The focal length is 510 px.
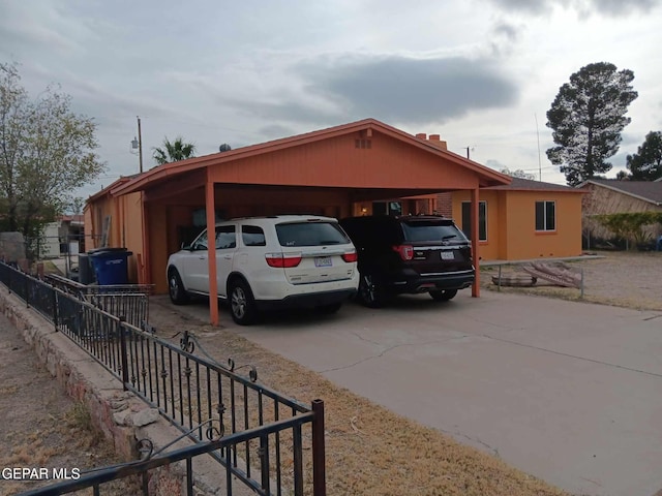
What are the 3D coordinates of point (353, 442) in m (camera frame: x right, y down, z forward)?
(0.17, 1.47, 3.81)

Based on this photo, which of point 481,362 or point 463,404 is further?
point 481,362

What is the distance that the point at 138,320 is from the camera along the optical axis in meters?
7.44

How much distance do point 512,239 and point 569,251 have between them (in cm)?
381

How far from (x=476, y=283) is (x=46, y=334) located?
8.22 metres

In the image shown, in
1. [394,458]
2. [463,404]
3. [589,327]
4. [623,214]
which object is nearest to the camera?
[394,458]

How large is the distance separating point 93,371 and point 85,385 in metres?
0.24

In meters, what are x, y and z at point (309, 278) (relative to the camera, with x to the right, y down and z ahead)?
(-0.33, 0.47, 7.86)

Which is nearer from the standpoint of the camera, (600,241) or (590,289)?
(590,289)

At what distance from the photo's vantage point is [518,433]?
4.04m

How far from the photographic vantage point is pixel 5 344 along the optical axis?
26.5 ft

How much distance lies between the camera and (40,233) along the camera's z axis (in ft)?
62.6

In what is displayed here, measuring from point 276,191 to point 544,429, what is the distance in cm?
983

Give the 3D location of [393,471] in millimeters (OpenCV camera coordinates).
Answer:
(416, 1487, 3359)

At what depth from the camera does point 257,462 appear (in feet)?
11.4

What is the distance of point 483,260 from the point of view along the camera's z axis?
1909 centimetres

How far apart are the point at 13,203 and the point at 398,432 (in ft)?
54.6

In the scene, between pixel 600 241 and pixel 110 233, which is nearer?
pixel 110 233

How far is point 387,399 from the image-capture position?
4.80 metres

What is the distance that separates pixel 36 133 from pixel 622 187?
102 ft

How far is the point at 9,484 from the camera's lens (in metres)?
3.77

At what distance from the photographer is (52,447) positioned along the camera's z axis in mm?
4305

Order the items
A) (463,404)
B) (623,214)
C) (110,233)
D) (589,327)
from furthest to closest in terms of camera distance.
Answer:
1. (623,214)
2. (110,233)
3. (589,327)
4. (463,404)
